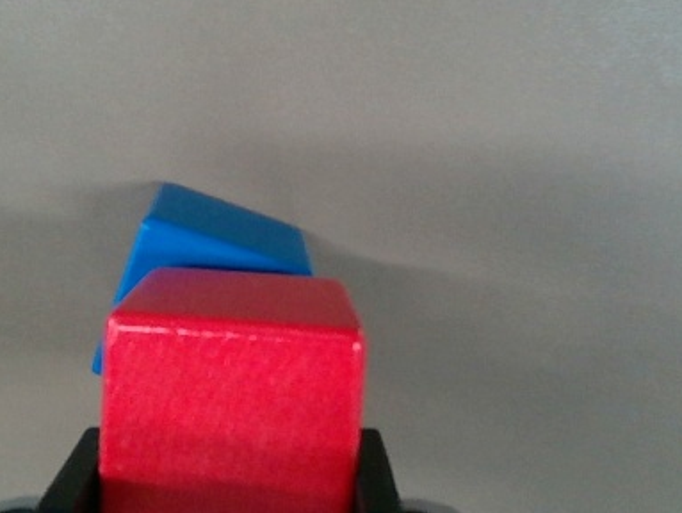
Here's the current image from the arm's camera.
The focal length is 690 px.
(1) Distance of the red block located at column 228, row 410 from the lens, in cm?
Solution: 13.5 cm.
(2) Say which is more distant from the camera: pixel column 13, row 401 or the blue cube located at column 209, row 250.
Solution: Pixel column 13, row 401.
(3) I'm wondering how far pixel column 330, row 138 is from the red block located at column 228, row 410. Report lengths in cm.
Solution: 11.4 cm.
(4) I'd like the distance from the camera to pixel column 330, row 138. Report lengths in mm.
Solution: 224 mm.
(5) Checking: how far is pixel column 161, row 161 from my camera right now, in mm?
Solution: 219 mm.
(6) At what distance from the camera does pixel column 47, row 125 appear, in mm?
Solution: 211 mm.
